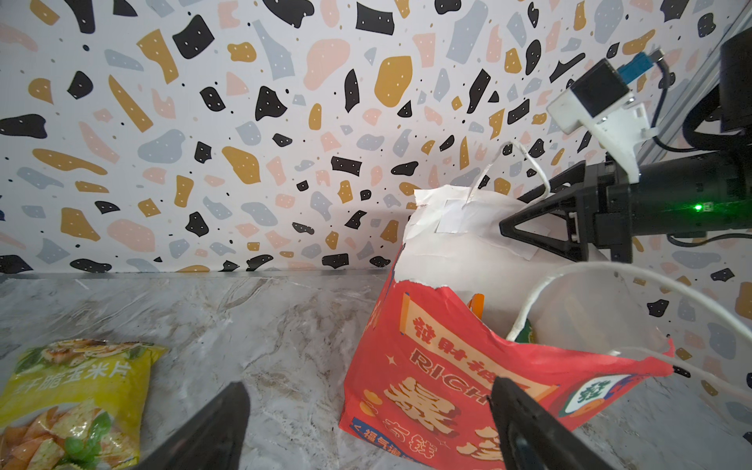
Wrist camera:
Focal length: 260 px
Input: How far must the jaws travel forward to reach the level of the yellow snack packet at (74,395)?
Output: 10.2 cm
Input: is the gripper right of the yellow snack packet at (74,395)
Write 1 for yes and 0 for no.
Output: 1
